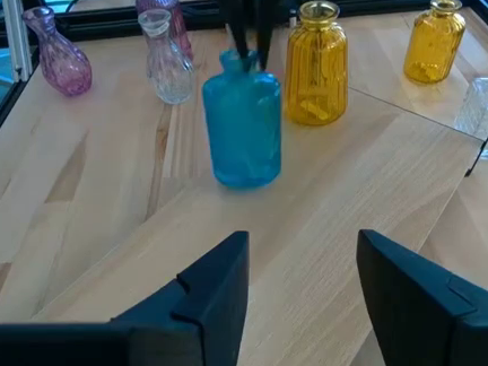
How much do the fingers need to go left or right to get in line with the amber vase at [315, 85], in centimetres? Approximately 3.1 centimetres right.
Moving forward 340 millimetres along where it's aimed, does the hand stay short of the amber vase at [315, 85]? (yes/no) no
